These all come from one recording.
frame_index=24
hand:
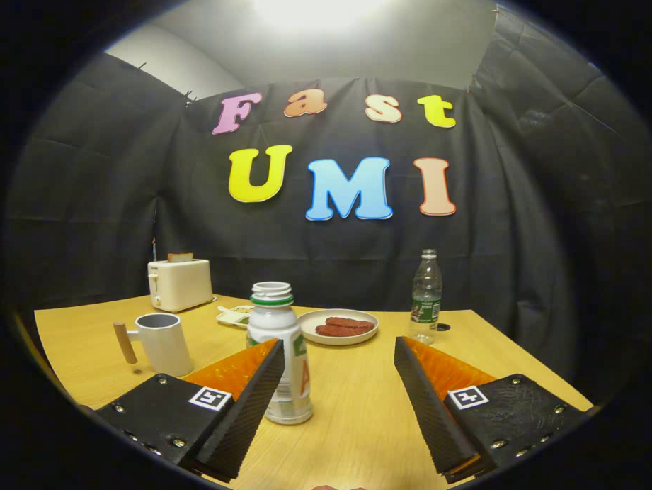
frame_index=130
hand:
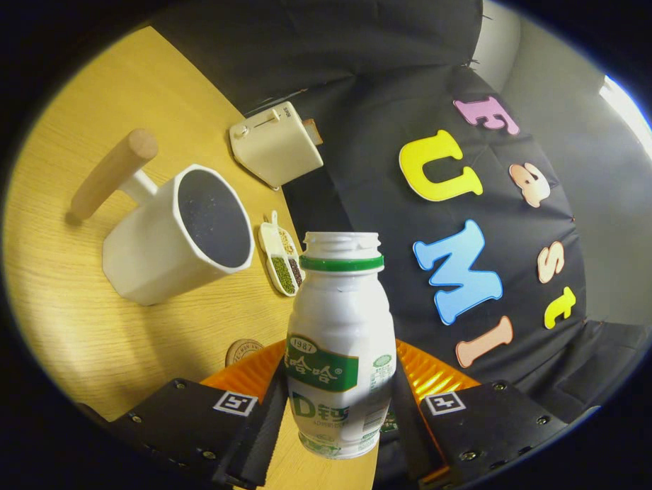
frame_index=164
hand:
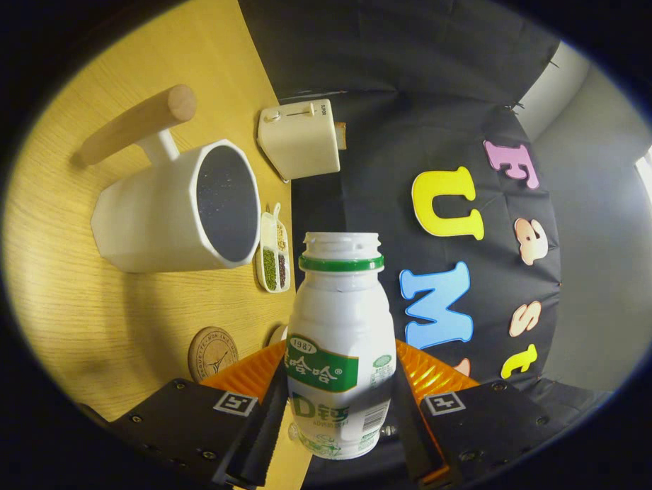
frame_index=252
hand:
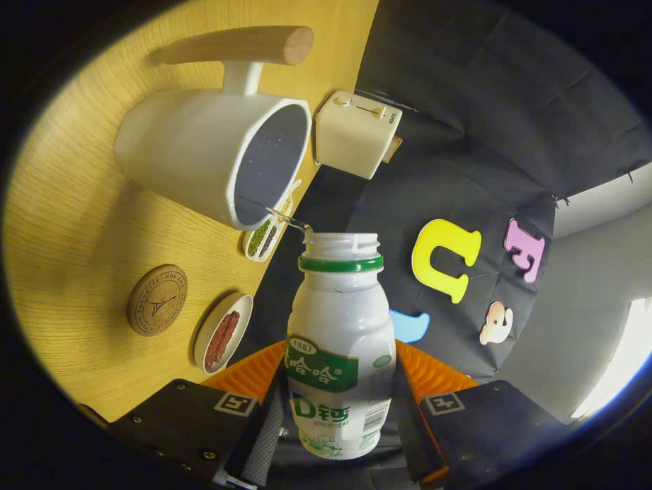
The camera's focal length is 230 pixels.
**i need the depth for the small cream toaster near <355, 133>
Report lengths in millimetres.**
about 406 millimetres

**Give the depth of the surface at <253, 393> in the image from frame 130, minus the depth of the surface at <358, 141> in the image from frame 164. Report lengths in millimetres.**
-670 millimetres

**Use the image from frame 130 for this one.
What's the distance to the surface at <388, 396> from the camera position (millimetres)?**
about 98 millimetres

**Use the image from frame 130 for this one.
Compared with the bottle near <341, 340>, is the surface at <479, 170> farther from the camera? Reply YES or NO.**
YES

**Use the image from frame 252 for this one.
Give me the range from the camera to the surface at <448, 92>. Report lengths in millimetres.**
about 531 millimetres

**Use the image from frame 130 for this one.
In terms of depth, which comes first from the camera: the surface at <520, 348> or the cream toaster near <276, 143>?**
the cream toaster near <276, 143>

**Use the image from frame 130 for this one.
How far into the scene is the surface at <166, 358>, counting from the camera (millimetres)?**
about 130 millimetres

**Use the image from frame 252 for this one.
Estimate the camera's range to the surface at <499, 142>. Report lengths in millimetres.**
about 635 millimetres

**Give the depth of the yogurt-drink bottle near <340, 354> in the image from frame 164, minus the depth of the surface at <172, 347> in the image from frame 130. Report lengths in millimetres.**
-56 millimetres

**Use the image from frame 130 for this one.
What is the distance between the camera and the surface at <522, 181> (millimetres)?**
about 611 millimetres

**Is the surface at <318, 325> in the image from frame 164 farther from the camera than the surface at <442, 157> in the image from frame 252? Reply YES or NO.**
NO

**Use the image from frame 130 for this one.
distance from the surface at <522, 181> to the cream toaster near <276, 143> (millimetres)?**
about 856 millimetres

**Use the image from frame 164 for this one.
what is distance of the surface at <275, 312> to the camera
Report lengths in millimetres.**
about 392 millimetres

